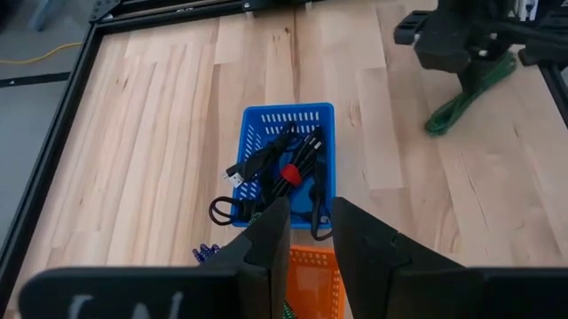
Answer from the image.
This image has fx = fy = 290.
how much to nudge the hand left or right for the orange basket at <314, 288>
It's 2.1cm right.
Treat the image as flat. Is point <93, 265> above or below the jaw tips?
Point <93, 265> appears below the jaw tips in the image.
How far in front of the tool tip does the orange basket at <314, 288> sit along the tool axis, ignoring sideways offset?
About 15.4cm along the axis.
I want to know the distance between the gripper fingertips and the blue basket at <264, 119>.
It's 28.5cm.
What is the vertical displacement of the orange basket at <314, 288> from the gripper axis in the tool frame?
Around 18.4cm down, I think.
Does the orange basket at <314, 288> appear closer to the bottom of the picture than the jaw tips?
Yes.
